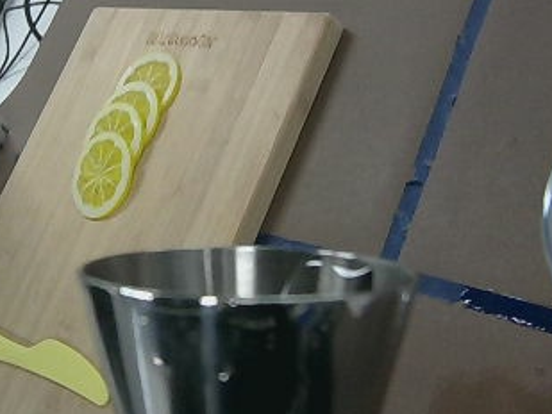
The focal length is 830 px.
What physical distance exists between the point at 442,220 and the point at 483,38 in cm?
10.3

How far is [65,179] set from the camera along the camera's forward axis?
0.576 metres

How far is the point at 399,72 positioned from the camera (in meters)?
0.470

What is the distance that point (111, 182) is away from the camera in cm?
53.5

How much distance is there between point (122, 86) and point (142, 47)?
0.111 ft

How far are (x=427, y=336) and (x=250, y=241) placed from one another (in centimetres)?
11.9

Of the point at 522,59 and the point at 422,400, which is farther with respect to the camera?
the point at 522,59

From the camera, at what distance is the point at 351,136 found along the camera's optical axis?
47.1 cm

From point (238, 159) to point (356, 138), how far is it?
7.0cm

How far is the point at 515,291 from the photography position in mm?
388

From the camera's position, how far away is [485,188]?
415mm

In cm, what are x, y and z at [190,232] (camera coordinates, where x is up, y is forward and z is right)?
(-1.5, 48.9, -5.0)

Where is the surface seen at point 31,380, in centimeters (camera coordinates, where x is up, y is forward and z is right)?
(-10.8, 51.3, -15.1)

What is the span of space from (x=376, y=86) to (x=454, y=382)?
0.171 meters

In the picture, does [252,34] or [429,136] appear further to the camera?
[252,34]

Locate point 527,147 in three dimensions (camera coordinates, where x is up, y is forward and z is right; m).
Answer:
(0.029, 0.410, 0.118)

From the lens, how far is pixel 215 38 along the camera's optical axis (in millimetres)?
544

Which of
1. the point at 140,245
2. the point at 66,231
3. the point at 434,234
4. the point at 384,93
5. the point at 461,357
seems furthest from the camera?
the point at 66,231

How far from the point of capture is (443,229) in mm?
418

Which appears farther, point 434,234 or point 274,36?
point 274,36

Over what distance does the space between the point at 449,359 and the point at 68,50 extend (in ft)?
1.373

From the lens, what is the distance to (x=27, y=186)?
59.8 cm

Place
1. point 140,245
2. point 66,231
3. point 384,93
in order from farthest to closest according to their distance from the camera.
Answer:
point 66,231 → point 140,245 → point 384,93
